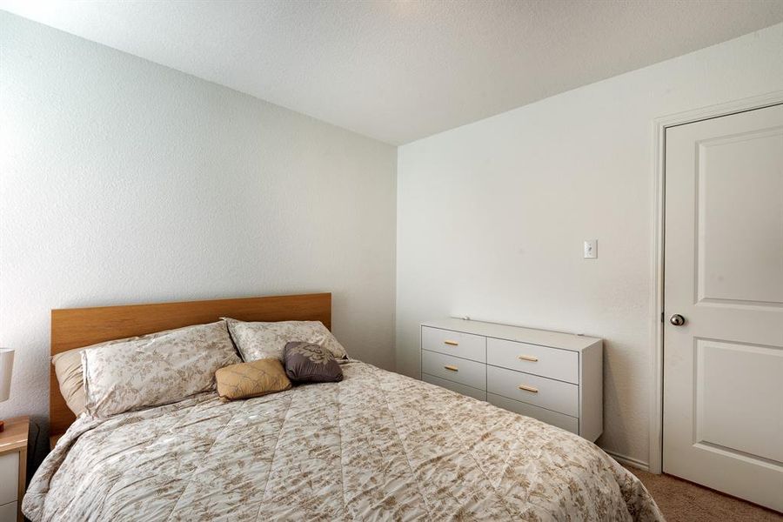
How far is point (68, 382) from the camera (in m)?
1.713
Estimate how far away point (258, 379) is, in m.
1.872
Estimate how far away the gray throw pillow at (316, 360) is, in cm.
207.0
